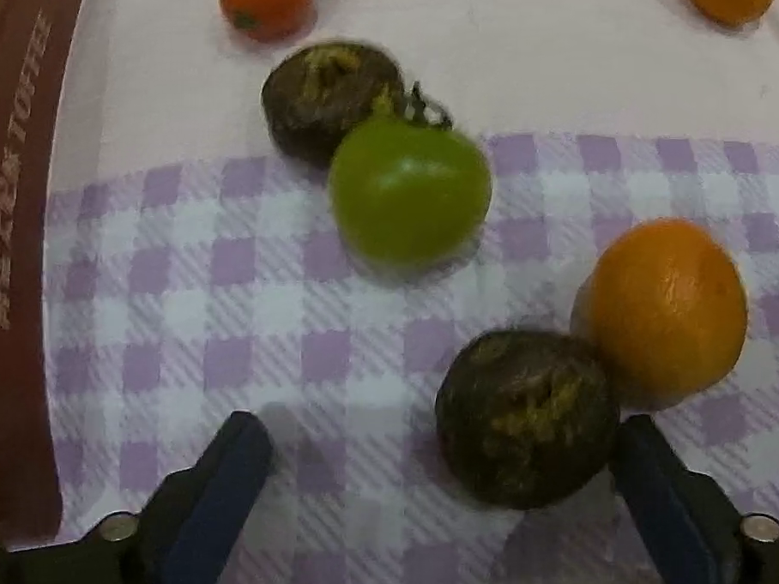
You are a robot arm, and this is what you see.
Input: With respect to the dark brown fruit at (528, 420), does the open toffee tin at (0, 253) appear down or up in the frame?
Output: Up
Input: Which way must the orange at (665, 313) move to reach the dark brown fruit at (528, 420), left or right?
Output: Left
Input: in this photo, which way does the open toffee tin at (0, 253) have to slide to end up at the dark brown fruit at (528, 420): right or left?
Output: Right
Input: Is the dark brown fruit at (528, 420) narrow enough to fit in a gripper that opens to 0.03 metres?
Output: No
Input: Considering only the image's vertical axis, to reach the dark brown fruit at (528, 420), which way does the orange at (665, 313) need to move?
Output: Down
